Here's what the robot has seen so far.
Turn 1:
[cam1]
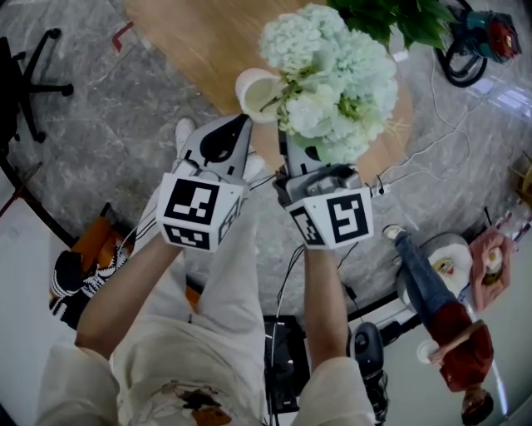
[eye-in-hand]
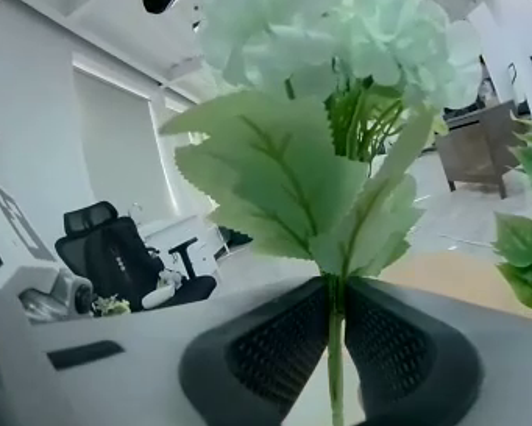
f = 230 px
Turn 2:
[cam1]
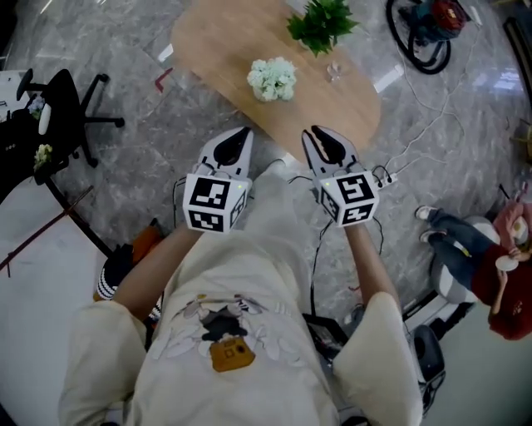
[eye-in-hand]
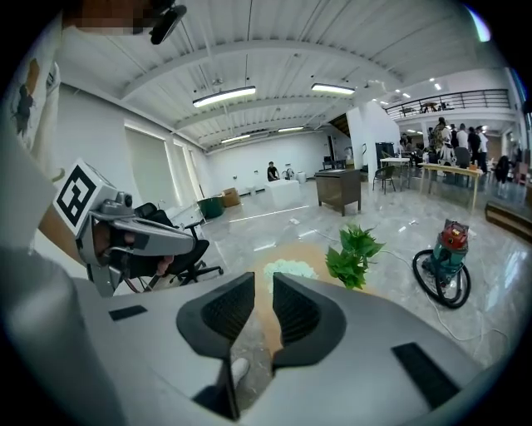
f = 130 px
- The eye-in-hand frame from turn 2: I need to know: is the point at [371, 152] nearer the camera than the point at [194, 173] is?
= Yes.
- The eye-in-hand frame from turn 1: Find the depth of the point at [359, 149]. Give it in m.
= 0.09
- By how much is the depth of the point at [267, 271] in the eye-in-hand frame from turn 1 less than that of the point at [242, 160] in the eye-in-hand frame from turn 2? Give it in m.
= 3.06
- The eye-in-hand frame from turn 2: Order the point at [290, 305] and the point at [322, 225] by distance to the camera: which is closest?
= point at [290, 305]
